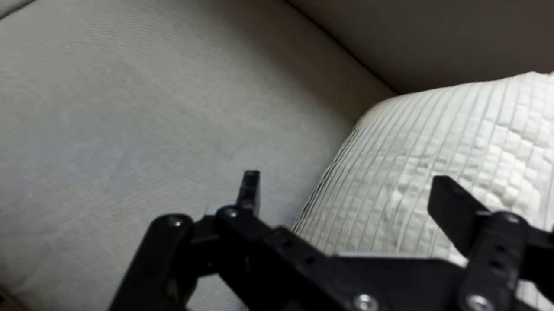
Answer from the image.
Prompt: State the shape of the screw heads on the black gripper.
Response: The screw heads are round.

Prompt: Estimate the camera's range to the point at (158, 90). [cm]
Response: 49.4 centimeters

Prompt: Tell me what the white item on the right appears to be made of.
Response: It appears to be made of a soft, pleated fabric.

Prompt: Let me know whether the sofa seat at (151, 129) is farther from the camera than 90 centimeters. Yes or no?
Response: no

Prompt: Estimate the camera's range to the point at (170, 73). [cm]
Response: 50.5 centimeters

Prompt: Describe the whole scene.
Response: The view looks down at a grey upholstered surface, probably a sofa, with a white pleated cushion lying on the right. The black parts of a gripper, with metal screws, reach in along the bottom edge. Nothing appears to be held between its fingers.

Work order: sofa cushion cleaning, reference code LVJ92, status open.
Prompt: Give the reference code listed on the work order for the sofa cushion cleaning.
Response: LVJ92

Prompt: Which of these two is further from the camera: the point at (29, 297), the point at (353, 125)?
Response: the point at (353, 125)

